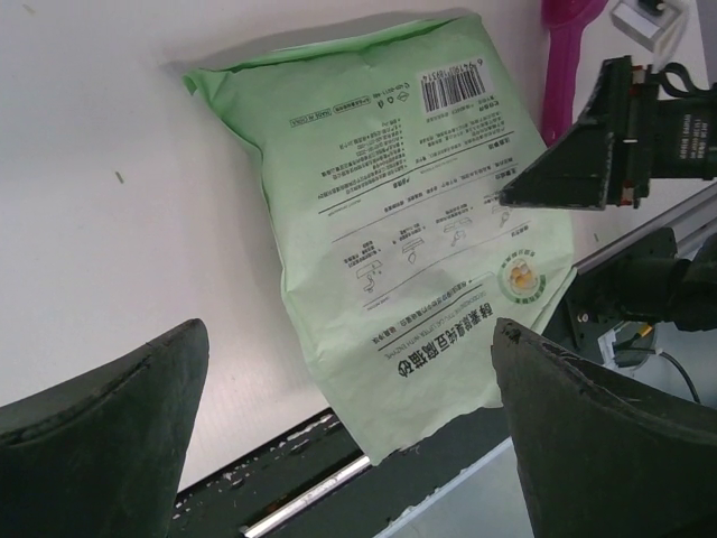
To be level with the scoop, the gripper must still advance 374 mm.
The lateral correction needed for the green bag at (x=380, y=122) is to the right.
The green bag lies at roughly 343 mm from the camera.
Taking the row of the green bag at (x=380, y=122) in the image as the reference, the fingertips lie below it.
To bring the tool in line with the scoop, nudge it right.
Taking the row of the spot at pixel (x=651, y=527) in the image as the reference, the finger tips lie above it.
